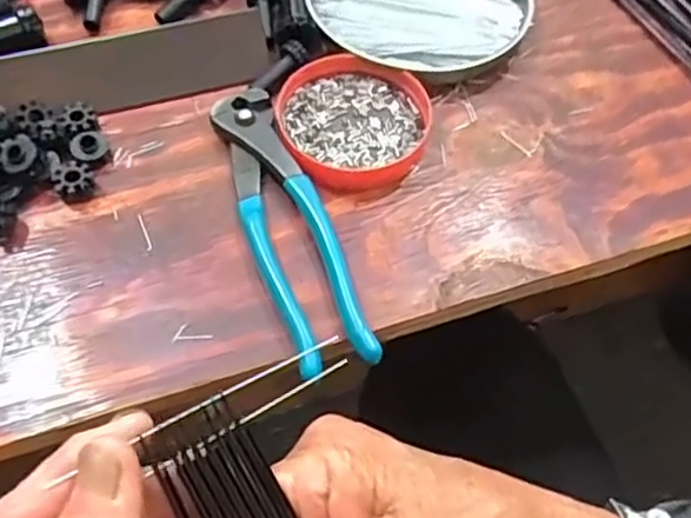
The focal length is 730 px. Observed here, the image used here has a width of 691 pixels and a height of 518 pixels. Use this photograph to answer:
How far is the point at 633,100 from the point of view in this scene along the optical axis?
422mm

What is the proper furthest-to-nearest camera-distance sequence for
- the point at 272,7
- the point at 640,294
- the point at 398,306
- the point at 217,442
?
1. the point at 640,294
2. the point at 272,7
3. the point at 398,306
4. the point at 217,442

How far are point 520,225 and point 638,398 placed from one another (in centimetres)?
92.0

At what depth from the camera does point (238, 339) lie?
0.34 metres

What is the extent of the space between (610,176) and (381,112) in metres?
0.13

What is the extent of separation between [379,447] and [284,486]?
3.4 centimetres

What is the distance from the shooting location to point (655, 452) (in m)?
1.15

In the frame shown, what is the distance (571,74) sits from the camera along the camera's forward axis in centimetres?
43.0

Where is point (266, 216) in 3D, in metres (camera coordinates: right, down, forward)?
(-0.040, -0.022, 0.368)

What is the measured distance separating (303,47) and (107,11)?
0.417 ft

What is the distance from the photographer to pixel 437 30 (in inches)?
17.13

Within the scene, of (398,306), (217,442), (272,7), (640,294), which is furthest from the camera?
(640,294)

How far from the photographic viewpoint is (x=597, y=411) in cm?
117.9

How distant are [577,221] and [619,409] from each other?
90.3 cm

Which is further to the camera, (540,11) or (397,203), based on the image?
(540,11)

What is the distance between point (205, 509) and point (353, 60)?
0.26m

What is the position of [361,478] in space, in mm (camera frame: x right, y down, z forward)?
(5, 70, 235)

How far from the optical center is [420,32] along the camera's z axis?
17.06 inches

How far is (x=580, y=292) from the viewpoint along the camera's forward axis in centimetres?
119.6

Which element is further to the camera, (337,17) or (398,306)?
(337,17)

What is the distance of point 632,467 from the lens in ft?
3.78

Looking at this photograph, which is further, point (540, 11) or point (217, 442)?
point (540, 11)

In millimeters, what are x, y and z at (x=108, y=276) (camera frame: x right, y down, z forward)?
(-113, 8, 349)
